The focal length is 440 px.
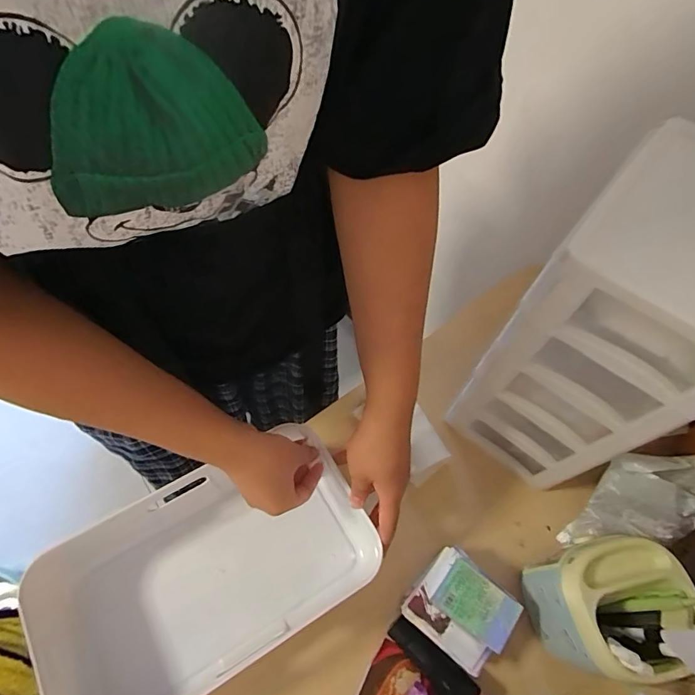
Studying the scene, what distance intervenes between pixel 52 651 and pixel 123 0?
47.4cm

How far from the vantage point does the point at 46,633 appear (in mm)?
364

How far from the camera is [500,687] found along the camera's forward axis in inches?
16.80

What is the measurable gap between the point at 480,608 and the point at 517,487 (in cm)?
16.7

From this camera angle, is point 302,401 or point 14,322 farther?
point 302,401

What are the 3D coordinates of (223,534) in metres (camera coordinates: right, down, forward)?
(-0.138, 0.208, 0.471)

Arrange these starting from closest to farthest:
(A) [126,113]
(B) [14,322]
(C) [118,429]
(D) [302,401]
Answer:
(A) [126,113]
(B) [14,322]
(C) [118,429]
(D) [302,401]

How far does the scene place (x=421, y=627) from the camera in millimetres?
409

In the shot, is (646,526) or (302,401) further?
(302,401)

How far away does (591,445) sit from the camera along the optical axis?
0.410 m

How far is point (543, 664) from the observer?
429 mm

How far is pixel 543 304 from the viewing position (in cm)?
34.2

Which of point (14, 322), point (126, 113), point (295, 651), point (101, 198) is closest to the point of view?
point (126, 113)

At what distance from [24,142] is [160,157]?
0.167 feet

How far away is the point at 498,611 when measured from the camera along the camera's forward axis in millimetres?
403

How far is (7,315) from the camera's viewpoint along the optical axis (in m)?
0.269

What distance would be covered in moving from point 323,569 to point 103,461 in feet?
3.319

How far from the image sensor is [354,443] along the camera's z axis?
390 millimetres

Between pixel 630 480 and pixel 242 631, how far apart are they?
16.41 inches

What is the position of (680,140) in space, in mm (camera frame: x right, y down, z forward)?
(267, -165, 376)

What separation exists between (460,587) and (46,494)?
1.219 metres

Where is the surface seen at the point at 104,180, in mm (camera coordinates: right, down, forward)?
(-106, -72, 191)
